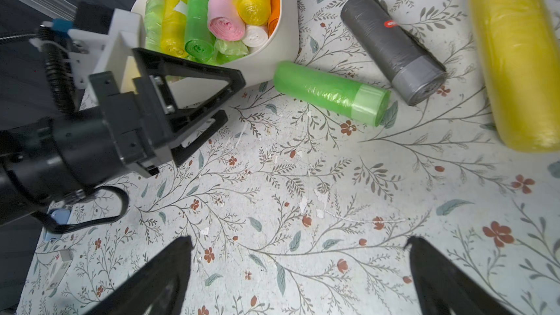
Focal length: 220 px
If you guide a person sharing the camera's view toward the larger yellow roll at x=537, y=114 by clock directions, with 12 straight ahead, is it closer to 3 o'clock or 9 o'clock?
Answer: 3 o'clock
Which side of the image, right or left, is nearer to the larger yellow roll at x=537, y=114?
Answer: right
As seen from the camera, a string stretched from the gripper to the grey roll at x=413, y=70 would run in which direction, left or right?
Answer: right
